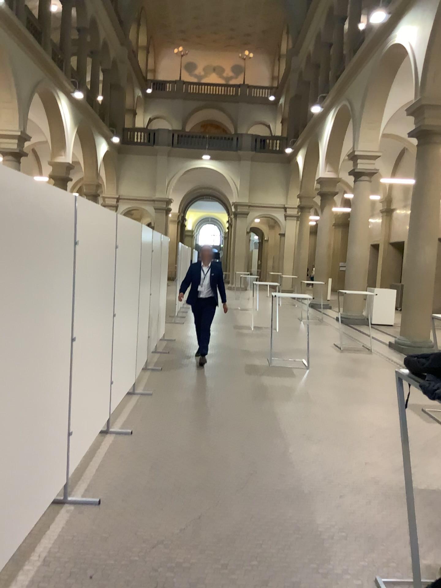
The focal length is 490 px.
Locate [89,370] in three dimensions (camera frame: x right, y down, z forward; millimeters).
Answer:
(-946, 598, 3555)

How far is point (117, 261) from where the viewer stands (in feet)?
14.3

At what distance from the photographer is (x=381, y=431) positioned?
465cm

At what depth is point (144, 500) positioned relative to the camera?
316 cm

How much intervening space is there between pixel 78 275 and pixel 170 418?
7.10 feet

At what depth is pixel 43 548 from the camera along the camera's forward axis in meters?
2.58

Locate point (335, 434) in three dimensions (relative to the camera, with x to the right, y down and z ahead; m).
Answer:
(1.07, 1.36, 4.52)

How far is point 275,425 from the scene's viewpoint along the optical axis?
4688 mm

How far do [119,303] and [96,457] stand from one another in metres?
1.39

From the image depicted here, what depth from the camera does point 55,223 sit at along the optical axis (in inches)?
105

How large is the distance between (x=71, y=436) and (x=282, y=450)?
176 centimetres

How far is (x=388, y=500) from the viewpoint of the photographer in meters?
3.32

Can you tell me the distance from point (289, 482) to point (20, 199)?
262 centimetres

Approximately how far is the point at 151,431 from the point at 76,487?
3.88ft

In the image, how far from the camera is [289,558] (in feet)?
8.63

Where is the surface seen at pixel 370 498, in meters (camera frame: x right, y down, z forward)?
(1.02, 1.44, 3.34)

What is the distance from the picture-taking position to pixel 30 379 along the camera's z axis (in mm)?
2404

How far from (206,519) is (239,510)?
23 centimetres
